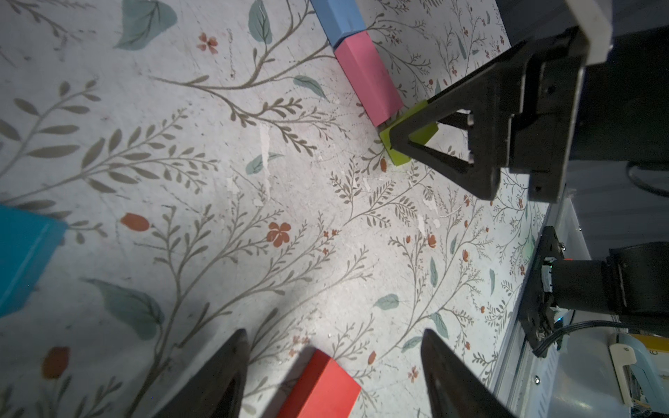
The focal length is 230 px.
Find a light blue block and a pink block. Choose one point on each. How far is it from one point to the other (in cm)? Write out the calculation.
Light blue block: pixel (338, 23), depth ≈ 16.3 cm
Pink block: pixel (356, 54), depth ≈ 16.8 cm
Difference in the image plane ≈ 2.2 cm
Depth difference = 16.8 − 16.3 = 0.5 cm
Total distance = √(difference in the image plane² + depth difference²) = √(2.2² + 0.5²) = 2.3 cm
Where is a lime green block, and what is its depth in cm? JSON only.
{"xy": [400, 159], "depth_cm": 19.3}
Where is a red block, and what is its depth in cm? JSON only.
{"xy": [326, 391], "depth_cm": 11.9}
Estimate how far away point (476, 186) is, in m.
0.142
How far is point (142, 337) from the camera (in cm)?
9.3
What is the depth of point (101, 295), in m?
0.089
